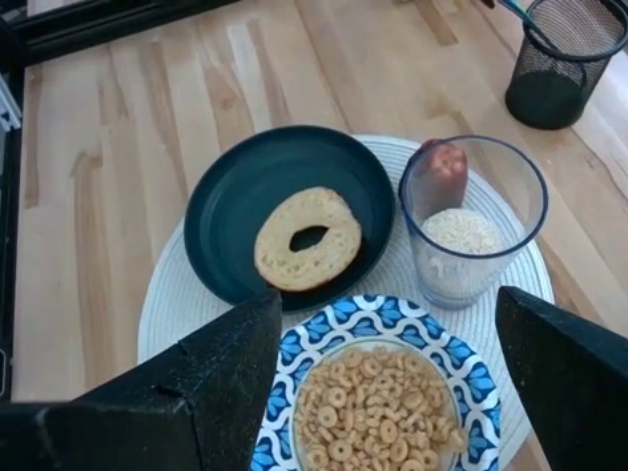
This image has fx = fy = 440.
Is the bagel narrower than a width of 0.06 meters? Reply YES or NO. NO
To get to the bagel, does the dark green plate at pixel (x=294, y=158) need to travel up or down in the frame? down
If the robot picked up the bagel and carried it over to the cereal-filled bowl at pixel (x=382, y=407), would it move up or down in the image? down
